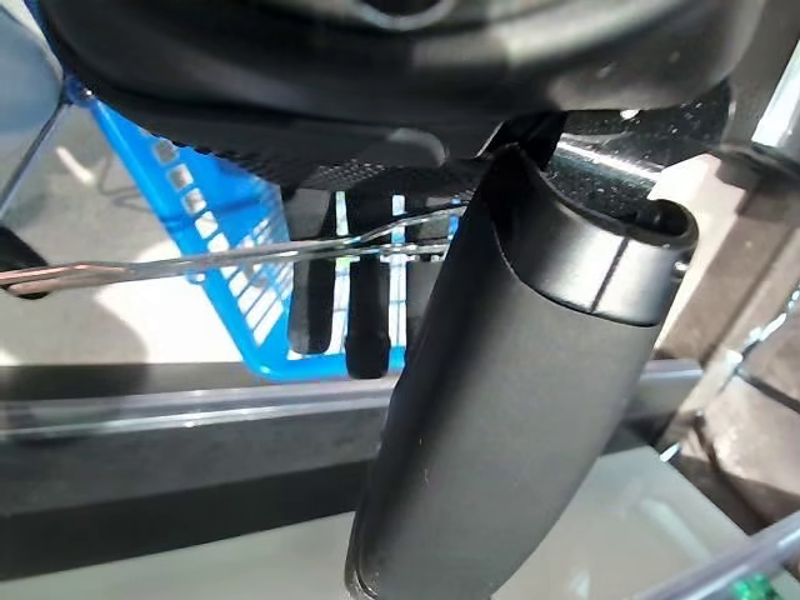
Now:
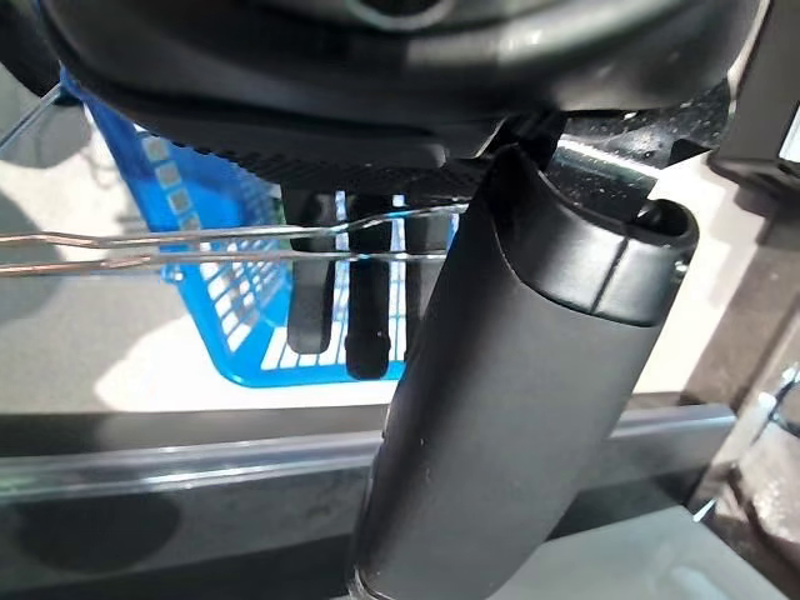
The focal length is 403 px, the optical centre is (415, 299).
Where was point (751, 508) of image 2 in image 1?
[712, 449]
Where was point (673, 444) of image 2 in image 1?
[645, 393]
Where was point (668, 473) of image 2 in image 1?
[639, 417]
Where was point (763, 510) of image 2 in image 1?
[721, 451]
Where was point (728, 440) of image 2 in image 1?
[695, 391]
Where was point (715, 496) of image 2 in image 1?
[681, 439]
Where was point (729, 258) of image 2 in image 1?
[709, 227]
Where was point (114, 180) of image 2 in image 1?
hidden
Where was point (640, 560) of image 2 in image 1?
[610, 489]
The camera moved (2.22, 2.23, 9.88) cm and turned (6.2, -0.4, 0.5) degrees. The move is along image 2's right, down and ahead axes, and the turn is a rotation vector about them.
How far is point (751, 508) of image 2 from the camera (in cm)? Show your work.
Same point in image 1: (712, 449)
Lens distortion: small
Corrected for the turn = (712, 449) rotated by (-6.2, 0.4, -0.5) degrees = (732, 499)
Shift in x = 732 − 751 = -19 px
Pixels from centre = 732 − 415 = 317 px
Depth = (focal length × move right − pixels from centre × move ahead) / shift = (403 × 2.22 − 317 × 9.88) / (-19) = (894.66 − 3131.96) / (-19) = -2237.3 / (-19) = 117.8 cm
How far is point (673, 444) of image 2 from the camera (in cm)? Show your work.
Same point in image 1: (645, 393)
Lens distortion: small
Corrected for the turn = (645, 393) rotated by (-6.2, 0.4, -0.5) degrees = (657, 439)
Shift in x = 657 − 673 = -16 px
Pixels from centre = 657 − 415 = 242 px
Depth = (focal length × move right − pixels from centre × move ahead) / shift = (403 × 2.22 − 242 × 9.88) / (-16) = (894.66 − 2390.96) / (-16) = -1496.3 / (-16) = 93.5 cm
